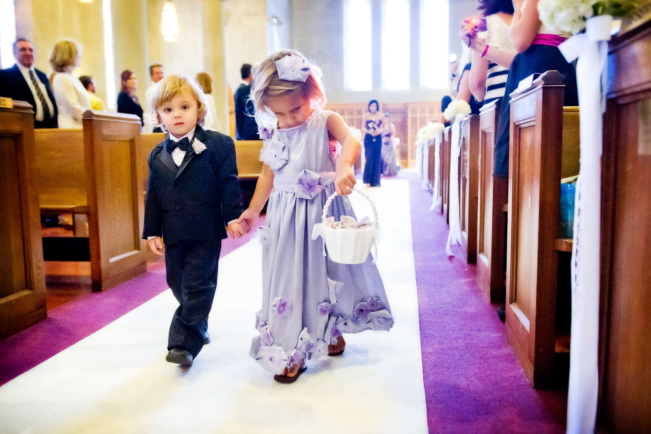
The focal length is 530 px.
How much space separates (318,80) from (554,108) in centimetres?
91

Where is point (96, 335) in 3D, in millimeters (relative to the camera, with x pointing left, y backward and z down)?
(1189, -2756, 617)

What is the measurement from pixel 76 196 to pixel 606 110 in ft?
12.0

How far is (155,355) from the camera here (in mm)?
2482

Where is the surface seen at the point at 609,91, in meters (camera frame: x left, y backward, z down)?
(-0.80, -1.50, -0.35)

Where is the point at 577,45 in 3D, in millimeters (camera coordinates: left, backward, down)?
(-722, -1523, -492)

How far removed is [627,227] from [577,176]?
0.80 meters

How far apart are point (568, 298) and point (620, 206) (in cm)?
120

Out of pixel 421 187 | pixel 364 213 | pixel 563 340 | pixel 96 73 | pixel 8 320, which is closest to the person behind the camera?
pixel 563 340

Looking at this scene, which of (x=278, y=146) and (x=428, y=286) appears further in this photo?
(x=428, y=286)

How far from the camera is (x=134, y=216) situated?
13.4 feet

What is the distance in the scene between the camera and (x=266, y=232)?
88.5 inches

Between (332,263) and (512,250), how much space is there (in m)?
0.85

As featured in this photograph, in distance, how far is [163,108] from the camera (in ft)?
7.38

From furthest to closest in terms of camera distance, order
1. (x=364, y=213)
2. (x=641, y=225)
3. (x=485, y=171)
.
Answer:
1. (x=364, y=213)
2. (x=485, y=171)
3. (x=641, y=225)

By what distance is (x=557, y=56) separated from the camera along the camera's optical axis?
2521 mm

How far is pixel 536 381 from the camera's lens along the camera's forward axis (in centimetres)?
203

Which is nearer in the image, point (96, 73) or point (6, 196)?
point (6, 196)

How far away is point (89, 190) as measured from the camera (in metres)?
3.58

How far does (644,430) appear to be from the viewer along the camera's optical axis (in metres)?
1.39

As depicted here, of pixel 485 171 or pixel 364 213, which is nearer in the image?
pixel 485 171

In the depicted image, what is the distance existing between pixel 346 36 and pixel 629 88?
1945 centimetres

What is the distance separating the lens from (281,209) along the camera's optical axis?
2.21 meters
